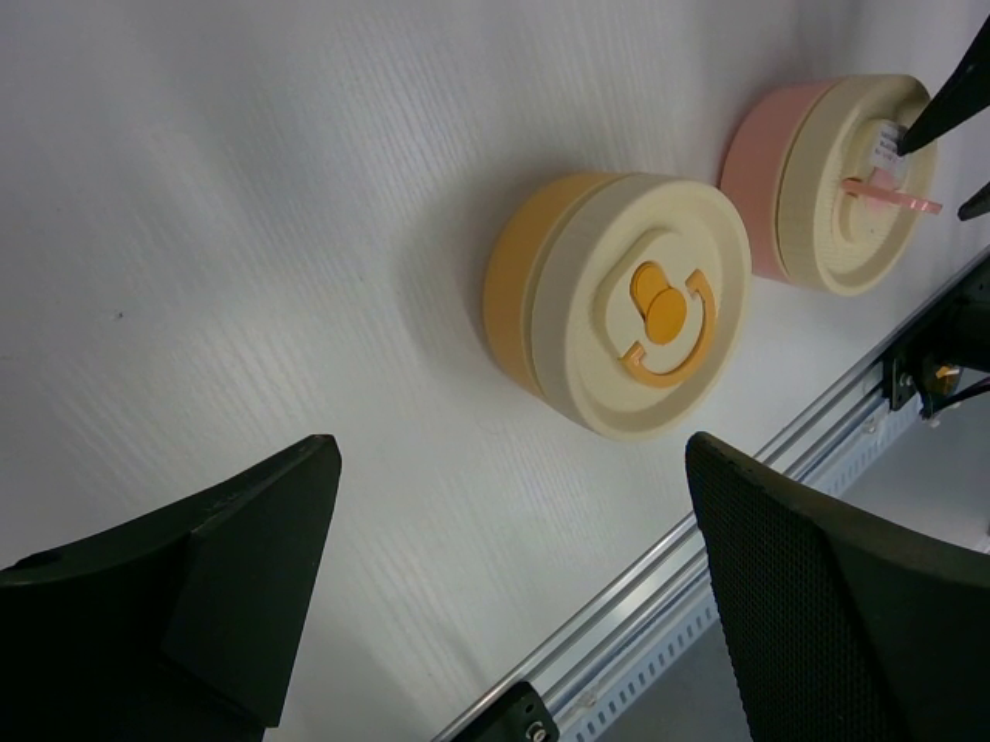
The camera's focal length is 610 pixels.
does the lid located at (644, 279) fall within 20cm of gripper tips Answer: yes
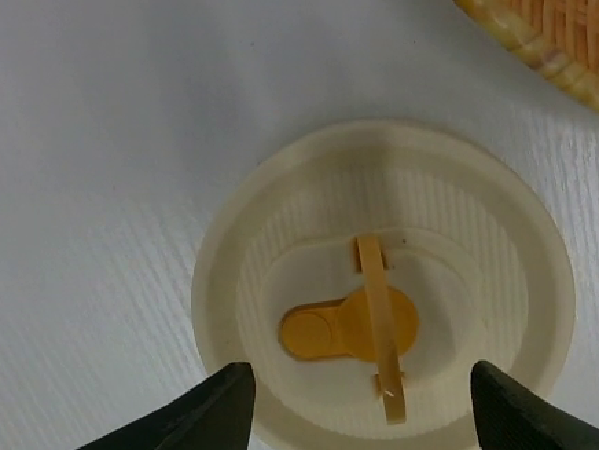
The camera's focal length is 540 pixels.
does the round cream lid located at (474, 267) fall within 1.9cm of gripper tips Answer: no
